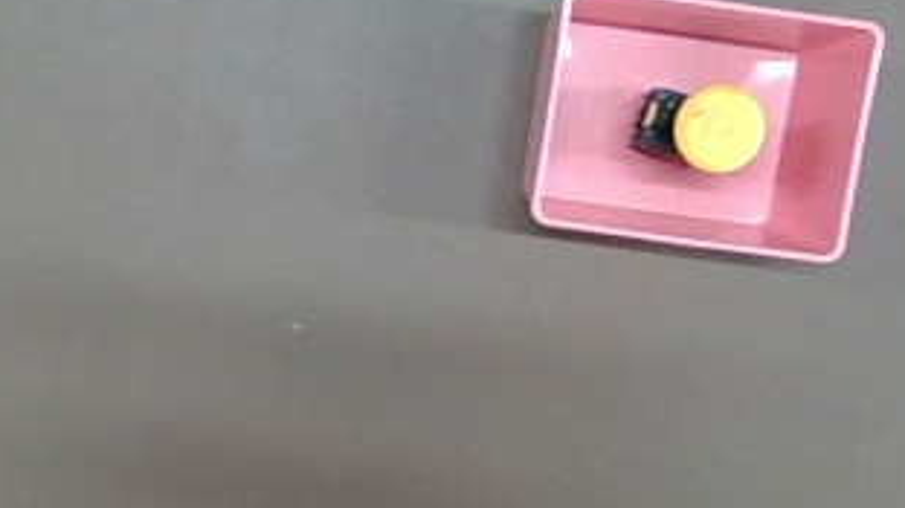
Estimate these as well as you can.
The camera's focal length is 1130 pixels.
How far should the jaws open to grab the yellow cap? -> 41 mm
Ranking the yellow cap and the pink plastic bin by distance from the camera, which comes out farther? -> the pink plastic bin
